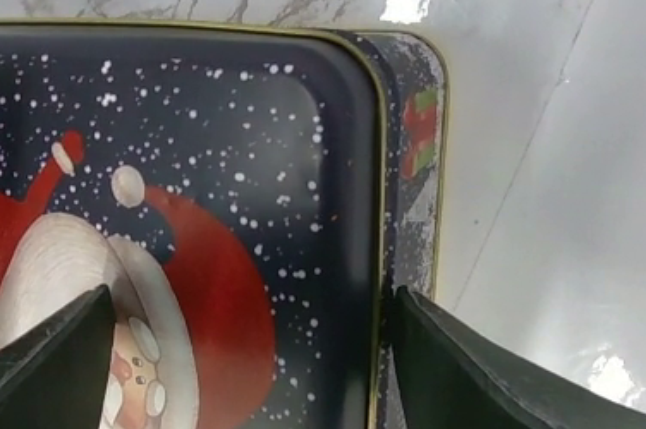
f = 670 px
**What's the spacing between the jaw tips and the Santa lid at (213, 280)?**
About 13 millimeters.

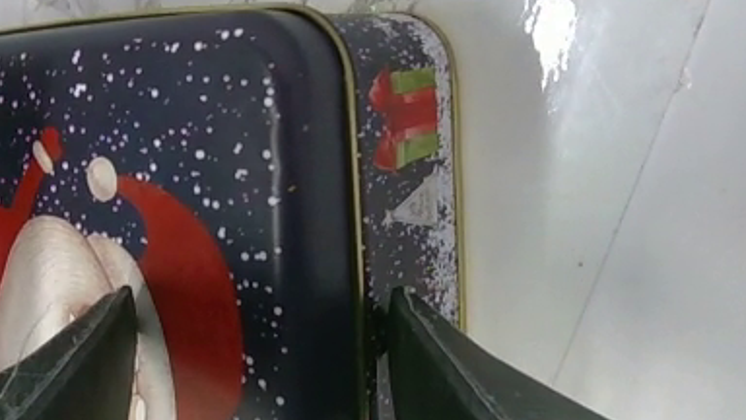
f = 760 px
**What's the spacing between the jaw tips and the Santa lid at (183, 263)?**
About 20 millimeters.

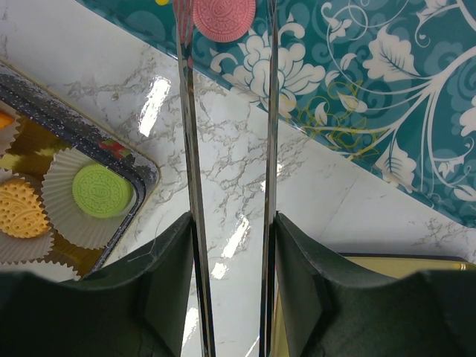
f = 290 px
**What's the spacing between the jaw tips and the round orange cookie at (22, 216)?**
About 184 millimeters.

